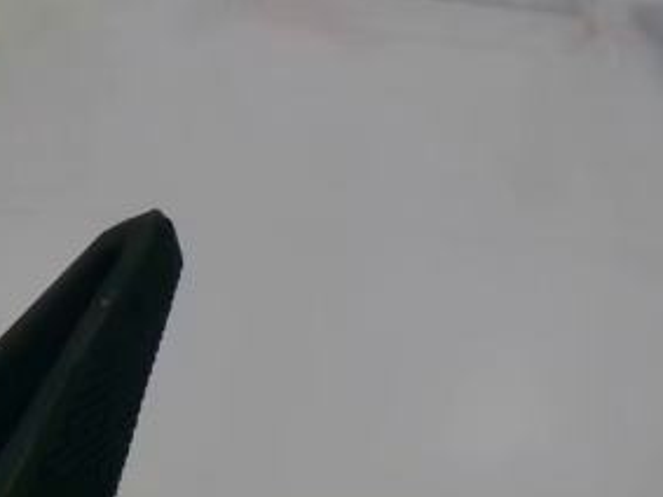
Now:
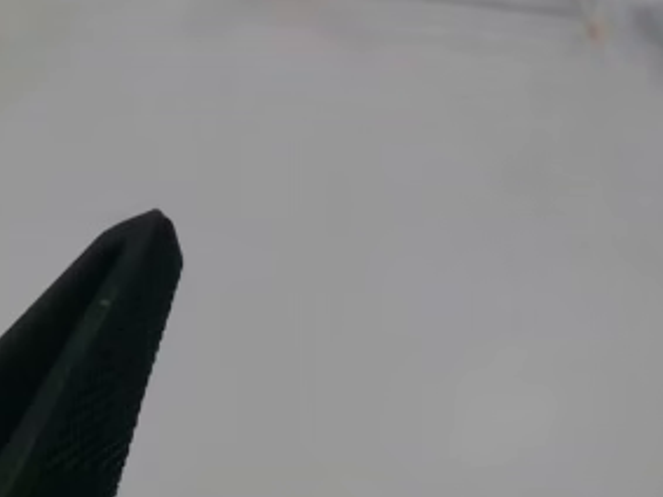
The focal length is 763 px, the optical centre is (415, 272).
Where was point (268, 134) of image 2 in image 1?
[265, 133]
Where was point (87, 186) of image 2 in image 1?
[84, 186]
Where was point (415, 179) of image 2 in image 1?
[414, 178]
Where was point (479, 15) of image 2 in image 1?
[478, 12]
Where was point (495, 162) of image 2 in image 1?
[494, 162]
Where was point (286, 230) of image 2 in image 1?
[284, 231]
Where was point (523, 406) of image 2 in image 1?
[523, 408]
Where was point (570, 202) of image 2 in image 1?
[570, 202]
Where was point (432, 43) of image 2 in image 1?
[431, 41]
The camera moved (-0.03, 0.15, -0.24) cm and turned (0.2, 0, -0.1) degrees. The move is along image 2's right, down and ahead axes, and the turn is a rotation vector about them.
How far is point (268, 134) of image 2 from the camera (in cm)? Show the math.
Same point in image 1: (265, 133)
Lens distortion: small
Corrected for the turn = (265, 133) rotated by (-0.2, 0, 0.1) degrees = (265, 135)
Disparity in x = 265 - 268 = -3 px, too small to triangulate
Depth by eye ≈ 38.3 cm
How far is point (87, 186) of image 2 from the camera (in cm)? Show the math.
Same point in image 1: (84, 186)
Lens distortion: small
Corrected for the turn = (84, 186) rotated by (-0.2, 0, 0.1) degrees = (84, 188)
Disparity in x = 84 - 87 = -3 px, too small to triangulate
Depth by eye ≈ 34.3 cm
